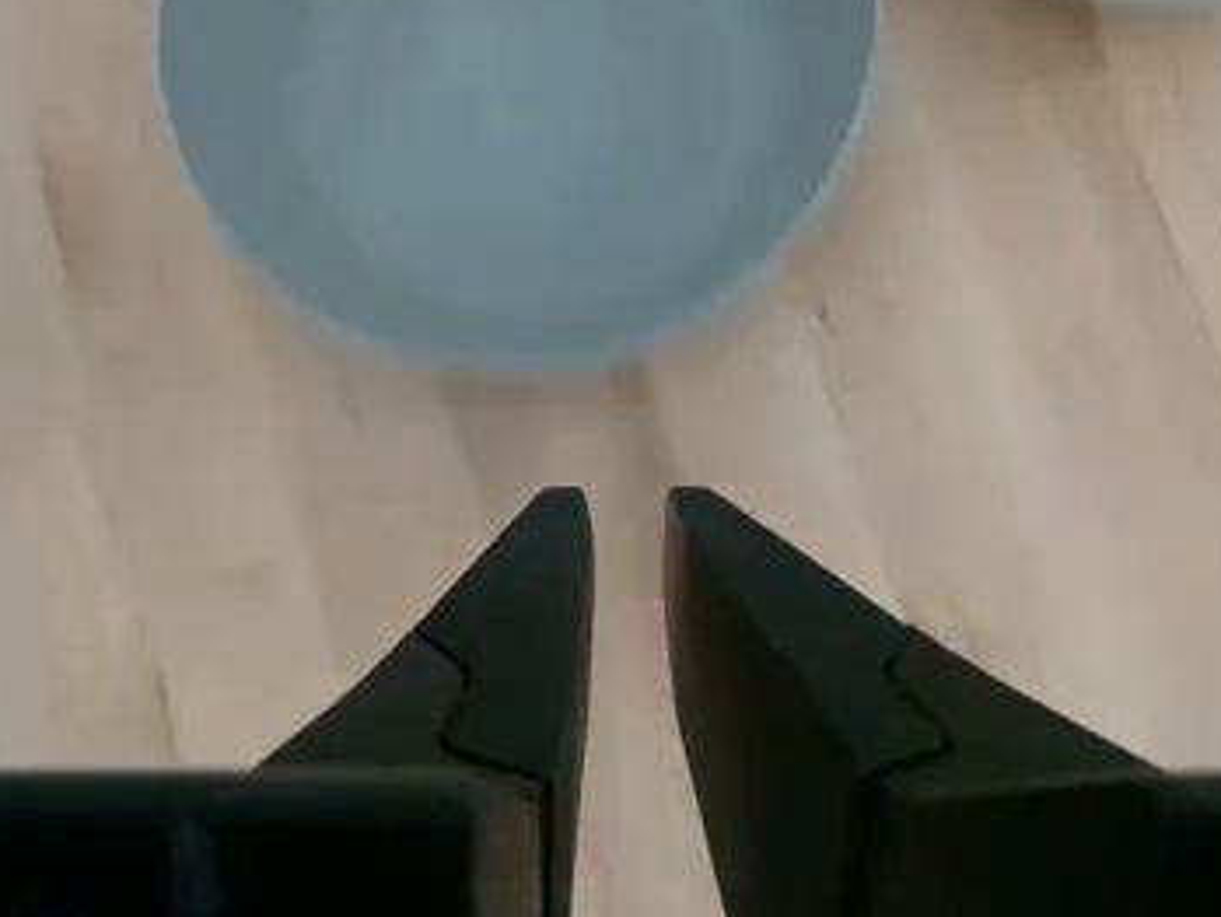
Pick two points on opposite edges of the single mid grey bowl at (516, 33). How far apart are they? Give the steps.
Real size ≈ 15.8 cm
Edge pixels: (159, 33), (876, 33)
Size in pixels = 876 − 159 = 717 px
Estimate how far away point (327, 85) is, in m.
0.301
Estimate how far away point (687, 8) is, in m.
0.294
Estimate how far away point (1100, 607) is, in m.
0.262
